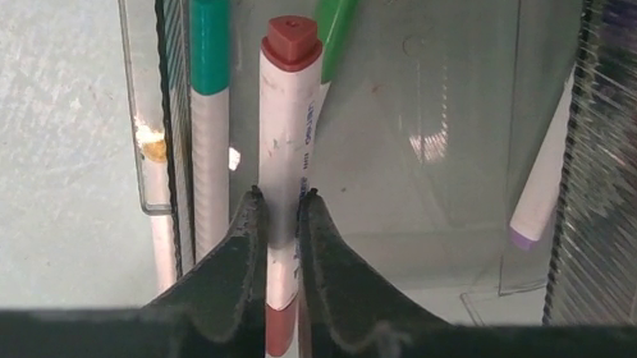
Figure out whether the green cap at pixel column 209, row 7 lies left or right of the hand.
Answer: left
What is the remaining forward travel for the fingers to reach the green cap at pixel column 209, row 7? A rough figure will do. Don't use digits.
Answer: two inches
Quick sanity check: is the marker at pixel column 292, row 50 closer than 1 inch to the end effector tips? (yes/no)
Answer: no
